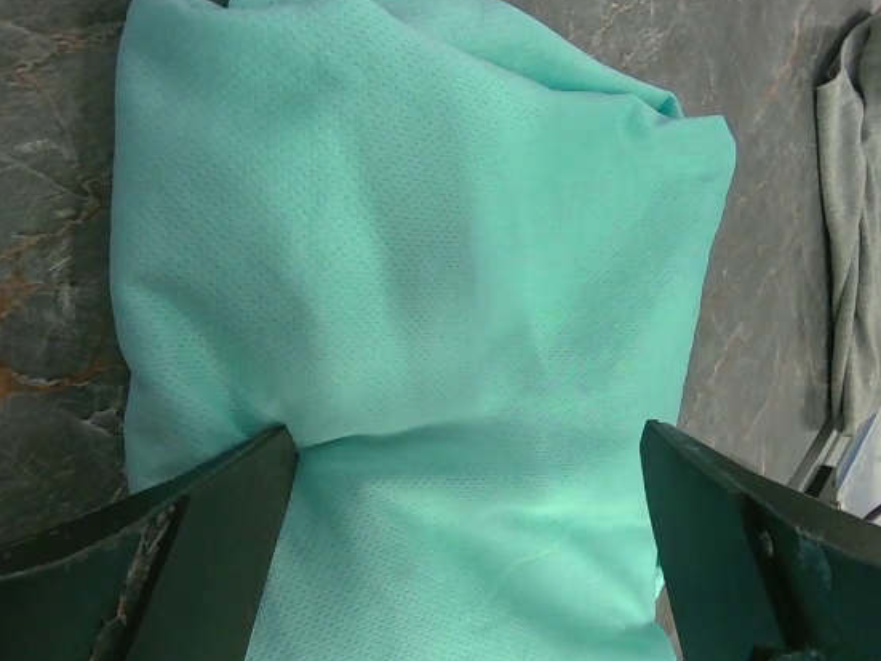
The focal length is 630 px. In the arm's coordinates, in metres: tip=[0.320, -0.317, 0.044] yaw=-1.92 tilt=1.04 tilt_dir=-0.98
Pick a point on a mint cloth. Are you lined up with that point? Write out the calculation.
Mint cloth: at (414, 232)
Spot straight below the gripper: (417, 431)
Gap right in the picture ~ -0.015 m
Gap up in the picture ~ 0.048 m
Picture right, in the arm's axes = (cos(yaw), sin(yaw)) = (cos(-1.92), sin(-1.92)) = (-0.342, -0.940)
Picture up, in the arm's axes = (-sin(yaw), cos(yaw)) = (0.940, -0.342)
Move = gap right * picture right + gap up * picture up = -0.015 * (-0.342, -0.940) + 0.048 * (0.940, -0.342) = (0.050, -0.002) m
Target = tip + move = (0.320, -0.317) + (0.050, -0.002) = (0.370, -0.319) m
Distance to move = sqrt(0.050**2 + (-0.002)**2) = 0.050 m
Lined up (within 0.02 m)? 0.050 >= 0.02, so no
